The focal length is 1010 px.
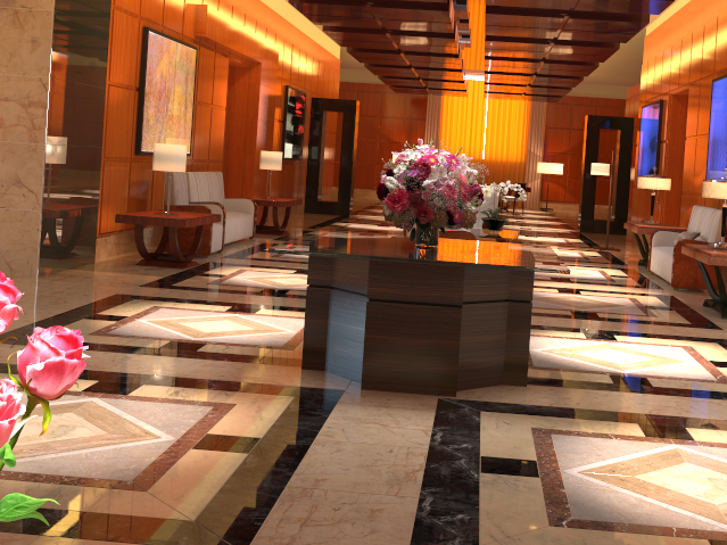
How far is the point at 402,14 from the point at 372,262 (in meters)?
8.88

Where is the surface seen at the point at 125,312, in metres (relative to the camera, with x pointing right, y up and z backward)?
(-1.76, -0.29, -7.67)

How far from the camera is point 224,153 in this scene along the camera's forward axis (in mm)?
16928

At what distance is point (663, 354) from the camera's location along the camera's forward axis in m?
7.17

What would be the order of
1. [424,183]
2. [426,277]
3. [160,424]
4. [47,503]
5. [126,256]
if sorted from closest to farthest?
1. [47,503]
2. [160,424]
3. [426,277]
4. [424,183]
5. [126,256]

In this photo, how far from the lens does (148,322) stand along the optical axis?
7286 mm

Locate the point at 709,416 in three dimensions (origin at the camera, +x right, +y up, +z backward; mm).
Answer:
(1846, -771, -5374)

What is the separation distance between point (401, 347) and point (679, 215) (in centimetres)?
1183

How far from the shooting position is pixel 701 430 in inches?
200

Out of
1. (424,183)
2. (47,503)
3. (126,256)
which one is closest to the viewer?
(47,503)

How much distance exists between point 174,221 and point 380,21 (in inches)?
234

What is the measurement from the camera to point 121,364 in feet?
19.3

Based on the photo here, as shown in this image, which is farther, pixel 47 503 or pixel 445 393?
pixel 445 393

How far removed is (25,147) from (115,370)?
4.14 meters

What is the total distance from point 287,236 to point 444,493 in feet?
38.4

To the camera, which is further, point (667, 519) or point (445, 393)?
point (445, 393)

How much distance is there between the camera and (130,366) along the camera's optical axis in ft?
19.1

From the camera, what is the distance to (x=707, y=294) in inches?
437

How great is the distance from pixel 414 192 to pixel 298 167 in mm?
16028

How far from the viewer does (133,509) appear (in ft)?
11.9

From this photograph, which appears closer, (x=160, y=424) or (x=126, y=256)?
(x=160, y=424)

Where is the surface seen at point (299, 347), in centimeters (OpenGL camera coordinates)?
(-41, -48, -668)

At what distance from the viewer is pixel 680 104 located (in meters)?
16.0
